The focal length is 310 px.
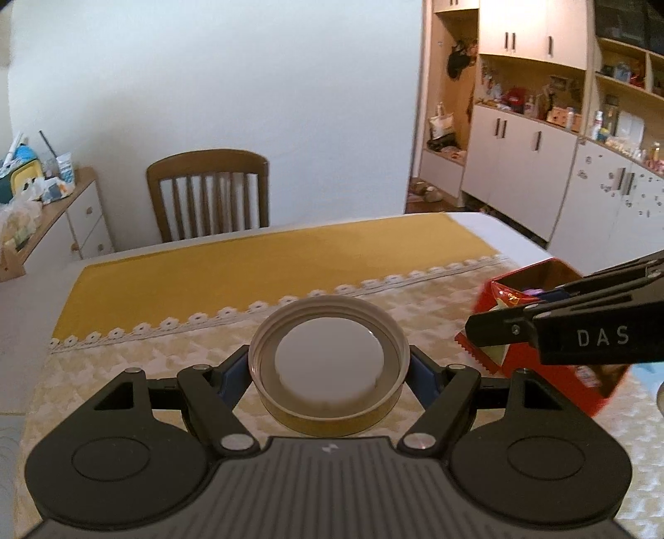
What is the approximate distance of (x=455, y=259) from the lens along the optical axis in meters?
0.445

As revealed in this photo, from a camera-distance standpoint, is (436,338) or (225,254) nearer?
(436,338)

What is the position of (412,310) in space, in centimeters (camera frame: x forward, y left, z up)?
(34.9, -9.7, -3.9)

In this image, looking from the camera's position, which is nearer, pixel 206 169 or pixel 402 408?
pixel 402 408

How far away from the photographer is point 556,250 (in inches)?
67.25

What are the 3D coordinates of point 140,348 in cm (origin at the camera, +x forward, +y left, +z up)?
(28.1, 19.9, -7.6)

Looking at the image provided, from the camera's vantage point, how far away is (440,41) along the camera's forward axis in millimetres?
2201

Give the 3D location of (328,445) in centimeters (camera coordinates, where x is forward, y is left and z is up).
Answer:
(5.8, 0.0, -3.5)

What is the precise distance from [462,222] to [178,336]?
519 millimetres

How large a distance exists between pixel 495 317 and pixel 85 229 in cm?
102.3

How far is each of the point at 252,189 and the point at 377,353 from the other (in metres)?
0.954

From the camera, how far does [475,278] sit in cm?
40.6

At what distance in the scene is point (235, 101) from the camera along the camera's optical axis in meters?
0.903

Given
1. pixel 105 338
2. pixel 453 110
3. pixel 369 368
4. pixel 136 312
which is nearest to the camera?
pixel 369 368

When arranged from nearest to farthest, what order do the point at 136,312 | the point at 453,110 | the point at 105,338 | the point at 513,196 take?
the point at 105,338 < the point at 136,312 < the point at 513,196 < the point at 453,110

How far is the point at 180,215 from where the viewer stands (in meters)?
1.021

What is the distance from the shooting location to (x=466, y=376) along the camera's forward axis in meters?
0.092

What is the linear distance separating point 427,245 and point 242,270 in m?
0.284

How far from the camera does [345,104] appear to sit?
41.19 inches

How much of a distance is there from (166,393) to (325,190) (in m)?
1.204

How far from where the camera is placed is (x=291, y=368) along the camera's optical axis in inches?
5.36

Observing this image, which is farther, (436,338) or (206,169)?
(206,169)

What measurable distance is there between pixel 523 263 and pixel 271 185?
925 millimetres
